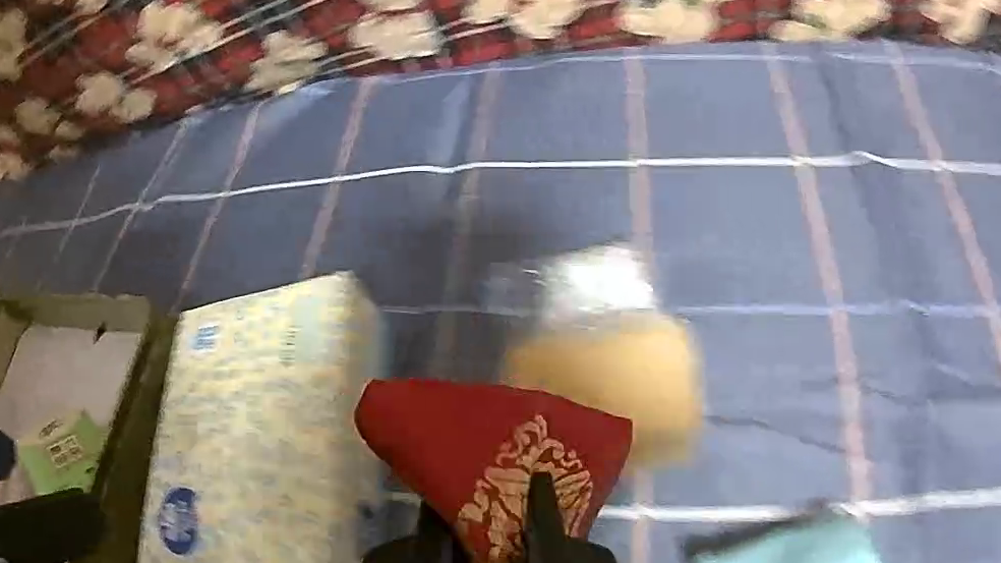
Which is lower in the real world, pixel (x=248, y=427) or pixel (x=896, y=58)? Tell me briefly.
It's pixel (x=896, y=58).
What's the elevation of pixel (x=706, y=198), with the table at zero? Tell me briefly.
Its height is 0 mm.
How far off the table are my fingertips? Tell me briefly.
I'd estimate 113 mm.
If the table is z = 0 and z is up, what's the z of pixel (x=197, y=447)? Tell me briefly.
It's 53 mm up.
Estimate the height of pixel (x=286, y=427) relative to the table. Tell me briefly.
It's 54 mm up.
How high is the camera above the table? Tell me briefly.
The camera is at 240 mm.
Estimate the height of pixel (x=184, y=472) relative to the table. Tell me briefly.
Its height is 52 mm.
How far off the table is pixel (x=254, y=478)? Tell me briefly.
It's 54 mm up.
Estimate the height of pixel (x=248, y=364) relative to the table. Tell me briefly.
It's 54 mm up.
